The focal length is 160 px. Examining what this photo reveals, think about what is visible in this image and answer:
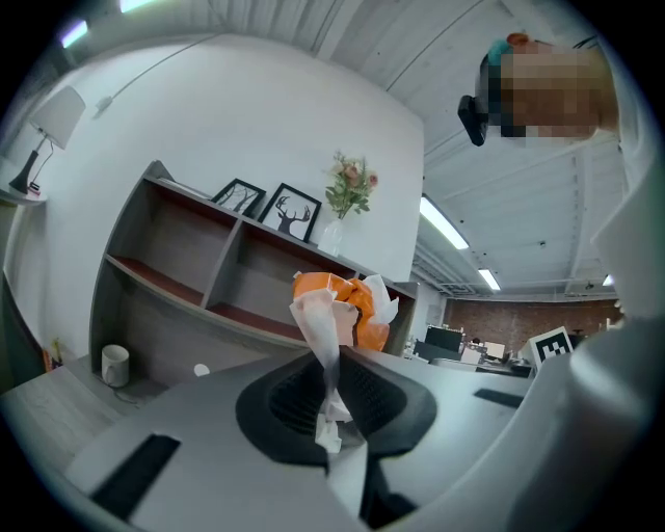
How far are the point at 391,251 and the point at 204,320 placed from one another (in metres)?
0.717

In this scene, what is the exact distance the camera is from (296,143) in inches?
20.82

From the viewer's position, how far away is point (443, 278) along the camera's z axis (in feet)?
12.586

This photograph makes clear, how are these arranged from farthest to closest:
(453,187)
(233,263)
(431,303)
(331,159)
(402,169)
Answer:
1. (431,303)
2. (453,187)
3. (402,169)
4. (331,159)
5. (233,263)

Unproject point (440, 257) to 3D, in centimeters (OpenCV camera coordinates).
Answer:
(244.2, -21.3, 318.0)

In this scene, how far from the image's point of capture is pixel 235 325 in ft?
0.976

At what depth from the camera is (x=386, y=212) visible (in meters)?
0.668

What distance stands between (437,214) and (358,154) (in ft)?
4.821

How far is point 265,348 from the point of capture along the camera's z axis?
426mm

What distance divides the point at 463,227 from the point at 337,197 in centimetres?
278.6

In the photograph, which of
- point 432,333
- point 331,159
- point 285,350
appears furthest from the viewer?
point 432,333

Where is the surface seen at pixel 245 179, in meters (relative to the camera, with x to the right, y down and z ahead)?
(-0.289, -0.290, 0.441)

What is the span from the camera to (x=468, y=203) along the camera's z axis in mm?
1678

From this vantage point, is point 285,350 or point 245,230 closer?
point 245,230

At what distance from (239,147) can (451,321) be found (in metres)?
6.133

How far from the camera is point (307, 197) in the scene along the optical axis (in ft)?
1.672

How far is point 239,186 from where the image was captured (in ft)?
1.378

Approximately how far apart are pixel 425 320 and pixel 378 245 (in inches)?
175.89

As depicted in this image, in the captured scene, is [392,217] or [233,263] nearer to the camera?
[233,263]

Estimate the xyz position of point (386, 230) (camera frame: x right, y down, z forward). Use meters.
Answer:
(0.230, -0.158, 0.653)

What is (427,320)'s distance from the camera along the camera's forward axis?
401.7 cm

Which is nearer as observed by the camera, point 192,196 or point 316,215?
point 192,196

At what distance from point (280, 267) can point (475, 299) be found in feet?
18.782
